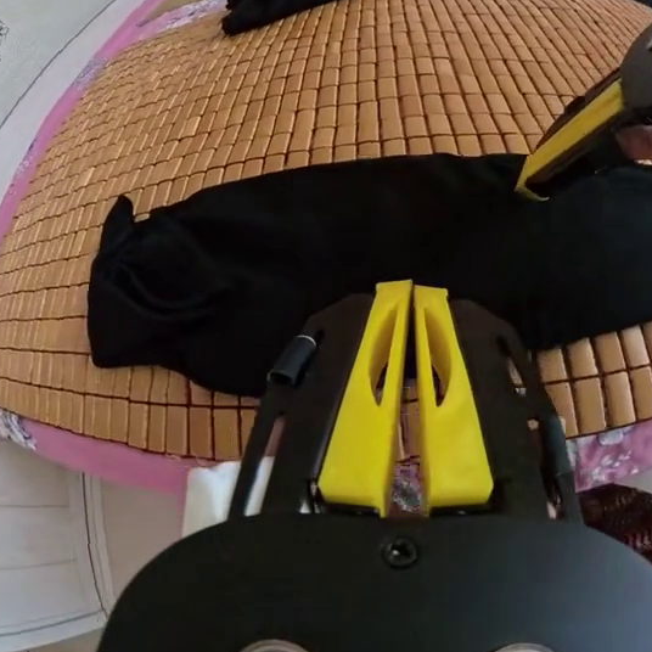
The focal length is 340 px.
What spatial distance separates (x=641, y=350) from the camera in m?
0.224

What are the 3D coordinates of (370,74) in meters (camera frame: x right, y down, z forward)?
(0.047, -0.370, 0.422)

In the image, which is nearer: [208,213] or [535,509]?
[535,509]

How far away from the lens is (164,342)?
14.01 inches

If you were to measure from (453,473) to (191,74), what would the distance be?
0.790 metres

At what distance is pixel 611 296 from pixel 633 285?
0.031 metres

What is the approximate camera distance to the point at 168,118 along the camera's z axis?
0.520 meters

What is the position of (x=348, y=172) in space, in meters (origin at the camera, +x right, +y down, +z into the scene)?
(0.019, -0.165, 0.349)

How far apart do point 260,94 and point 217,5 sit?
68.6 centimetres

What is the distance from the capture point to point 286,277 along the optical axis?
0.331 meters

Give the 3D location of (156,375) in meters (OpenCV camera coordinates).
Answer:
(-0.189, 0.056, 0.365)

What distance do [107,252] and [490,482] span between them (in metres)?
0.501

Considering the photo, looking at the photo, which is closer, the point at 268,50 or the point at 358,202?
the point at 358,202

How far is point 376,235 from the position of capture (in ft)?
1.039

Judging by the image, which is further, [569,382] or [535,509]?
[569,382]

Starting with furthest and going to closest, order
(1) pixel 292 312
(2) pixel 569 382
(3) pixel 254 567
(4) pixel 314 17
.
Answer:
(4) pixel 314 17, (1) pixel 292 312, (2) pixel 569 382, (3) pixel 254 567

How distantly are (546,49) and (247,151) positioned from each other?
521 millimetres

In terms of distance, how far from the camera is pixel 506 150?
1.059ft

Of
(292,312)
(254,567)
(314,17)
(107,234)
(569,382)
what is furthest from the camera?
(314,17)

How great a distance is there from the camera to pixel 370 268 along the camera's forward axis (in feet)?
1.012

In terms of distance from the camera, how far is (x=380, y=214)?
0.322 metres

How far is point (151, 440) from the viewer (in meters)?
0.345

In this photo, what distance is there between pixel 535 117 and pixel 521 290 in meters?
0.266
